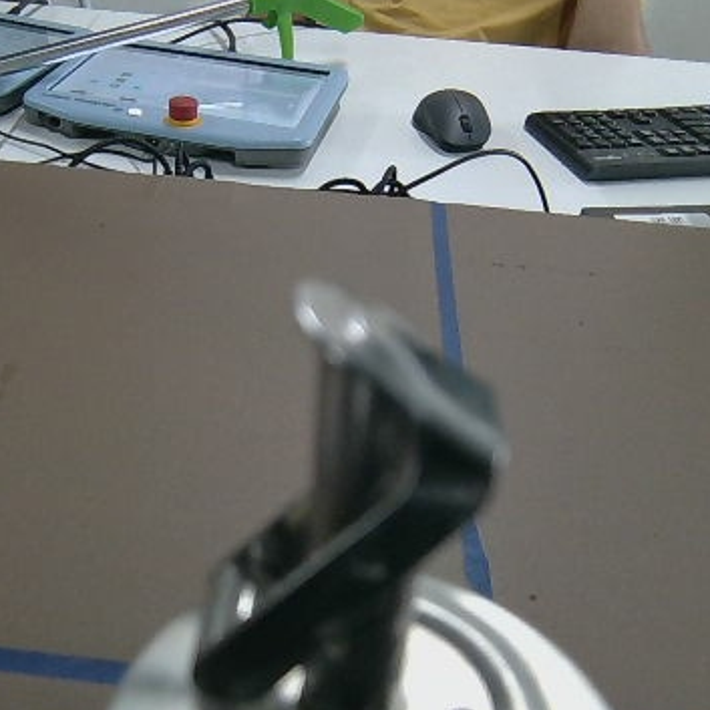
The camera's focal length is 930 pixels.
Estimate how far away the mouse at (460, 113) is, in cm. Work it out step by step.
Physical size ≈ 6.8 cm
Edges: (432, 142), (476, 98)
Size in pixels = sqrt((476 - 432)^2 + (142 - 98)^2) = 62 px
Distance = focal length * physical size / size in pixels = 930 * 6.8 / 62 = 102.0 cm
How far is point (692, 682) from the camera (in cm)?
34.5
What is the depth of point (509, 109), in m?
1.048
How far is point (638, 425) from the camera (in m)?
0.463
